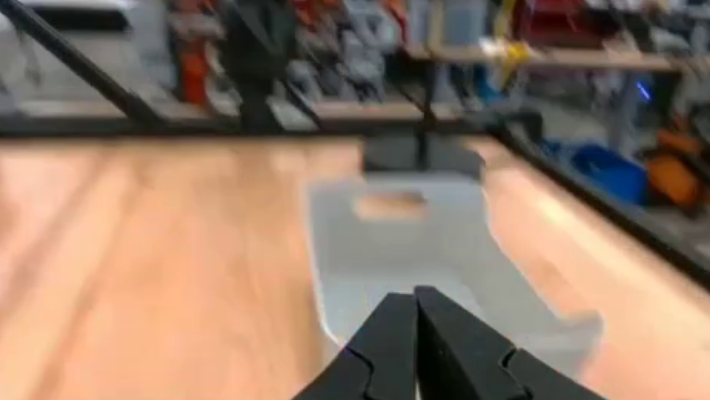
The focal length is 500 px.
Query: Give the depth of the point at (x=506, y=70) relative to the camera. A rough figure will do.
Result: Around 2.35 metres.
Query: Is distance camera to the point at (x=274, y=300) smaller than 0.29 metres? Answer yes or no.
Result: No
